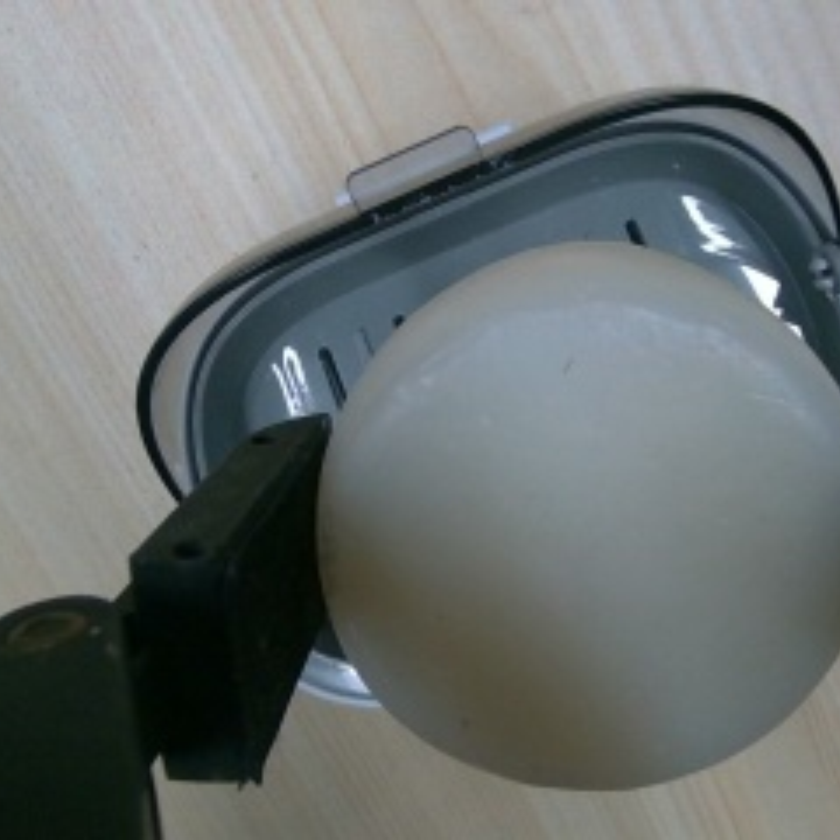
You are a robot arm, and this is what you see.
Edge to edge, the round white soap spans 0.061 m.
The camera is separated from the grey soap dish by 0.149 m.
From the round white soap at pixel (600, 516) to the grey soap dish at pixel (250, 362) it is 0.095 m.
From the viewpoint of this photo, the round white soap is 0.079 m away.
